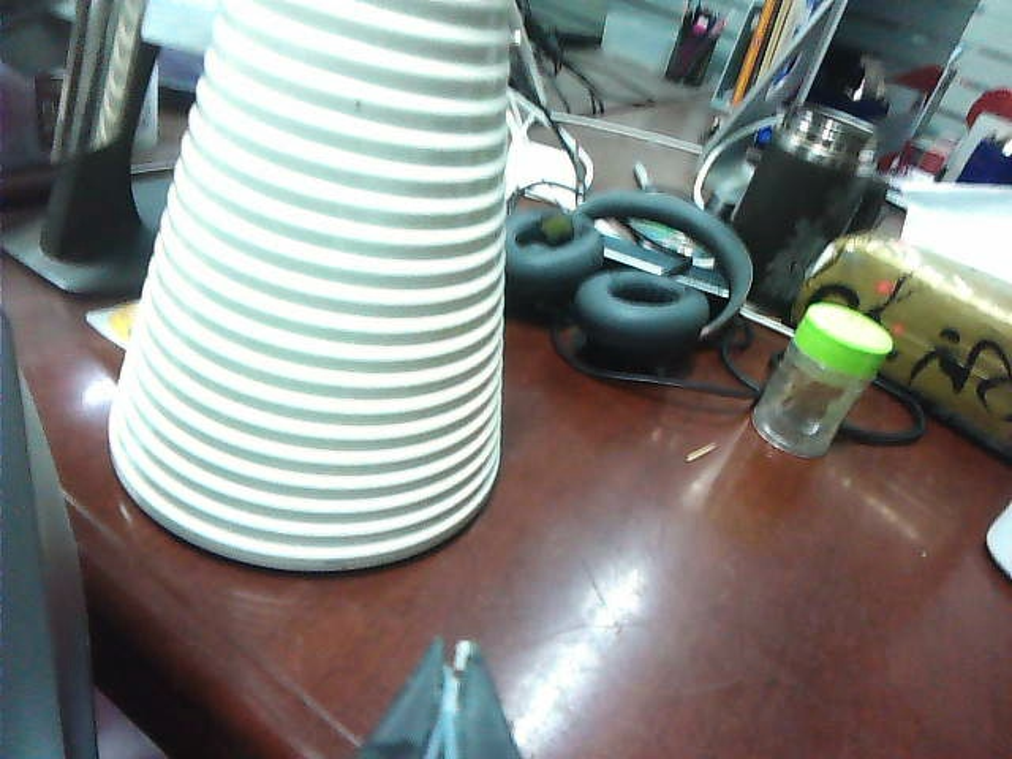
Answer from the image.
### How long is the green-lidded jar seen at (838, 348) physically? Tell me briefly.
A ruler laid along the green-lidded jar seen at (838, 348) would read about 91 mm.

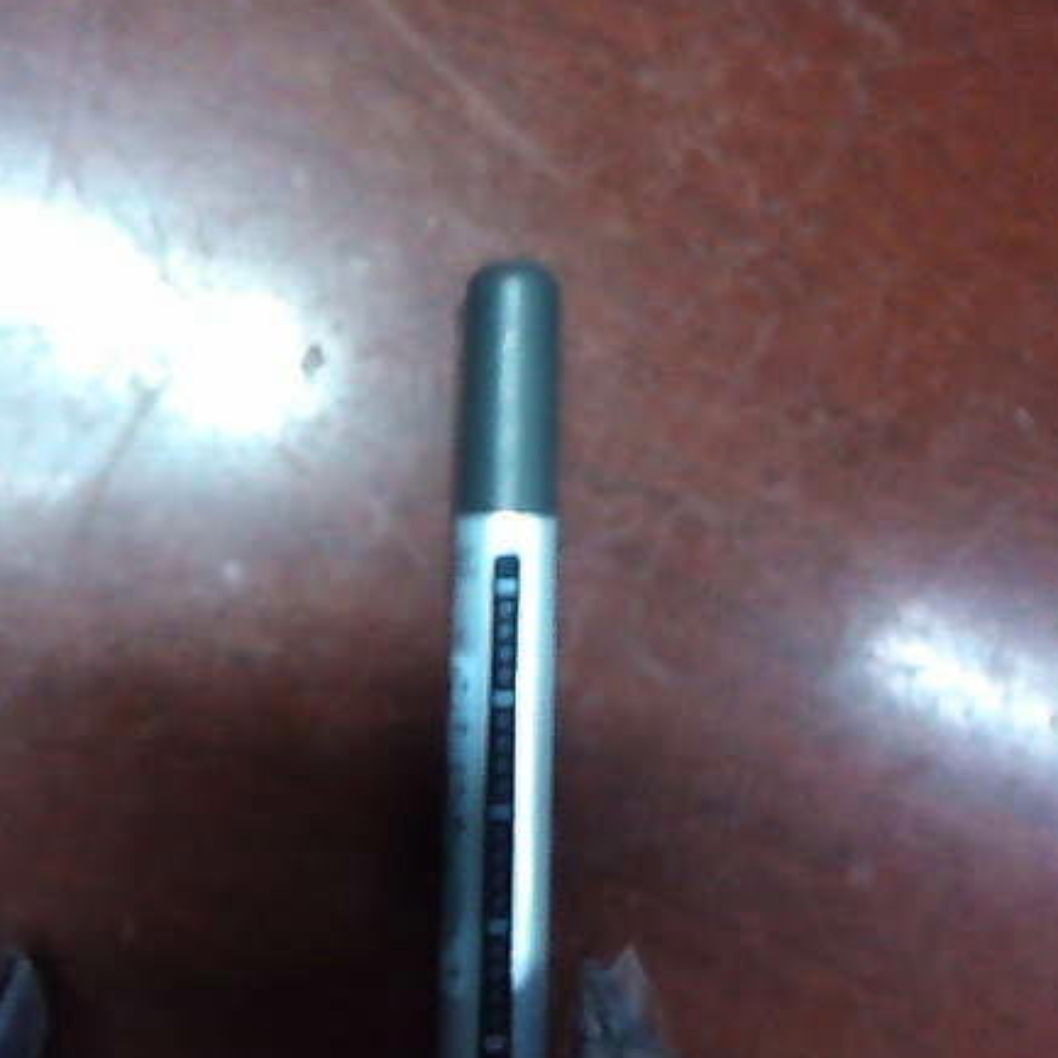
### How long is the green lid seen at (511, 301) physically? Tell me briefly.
A ruler laid along the green lid seen at (511, 301) would read about 23 mm.

